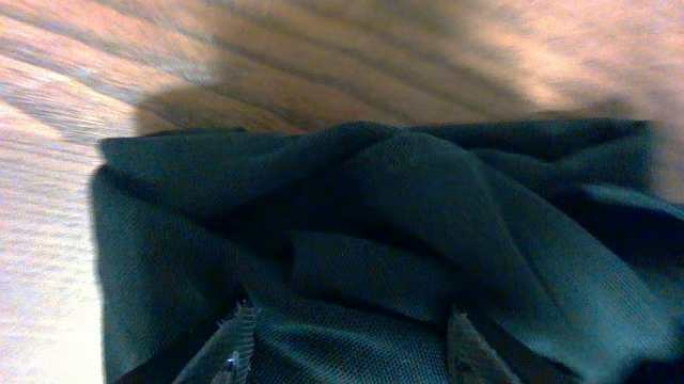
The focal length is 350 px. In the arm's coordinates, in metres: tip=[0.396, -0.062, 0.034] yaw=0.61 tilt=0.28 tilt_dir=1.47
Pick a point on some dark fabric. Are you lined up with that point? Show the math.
Dark fabric: at (364, 223)
Where the gripper would land: (341, 314)
Error right in the image ≈ 0.012 m
Error up in the image ≈ 0.019 m
Image right, in the arm's axes = (cos(yaw), sin(yaw)) = (cos(0.61), sin(0.61)) = (0.820, 0.573)
Image up, in the arm's axes = (-sin(yaw), cos(yaw)) = (-0.573, 0.820)
Move = error right × image right + error up × image up = 0.012 × (0.820, 0.573) + 0.019 × (-0.573, 0.820) = (-0.001, 0.022) m
New position = tip + move = (0.396, -0.062) + (-0.001, 0.022) = (0.395, -0.040) m
Length of the move = √((-0.001)² + 0.022²) = 0.022 m
Lined up (within 0.02 m)? 0.022 ≥ 0.02, so no
